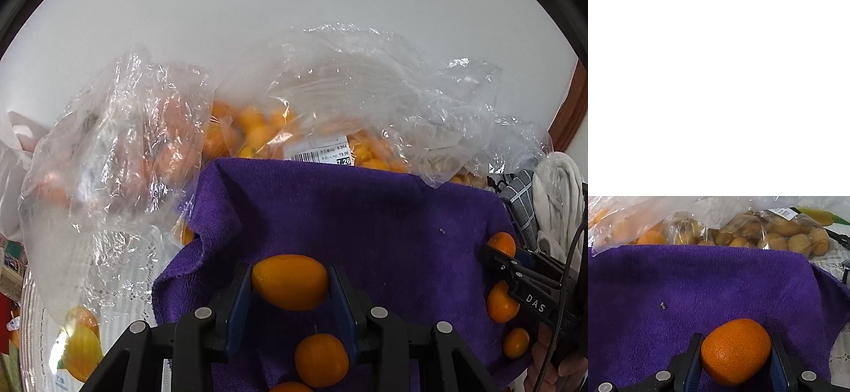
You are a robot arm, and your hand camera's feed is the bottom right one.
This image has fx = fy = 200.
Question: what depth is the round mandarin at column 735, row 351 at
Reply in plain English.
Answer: From where the picture was taken, the round mandarin at column 735, row 351 is about 9.3 cm away.

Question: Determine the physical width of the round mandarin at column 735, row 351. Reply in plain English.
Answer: The true width of the round mandarin at column 735, row 351 is 3.8 cm.

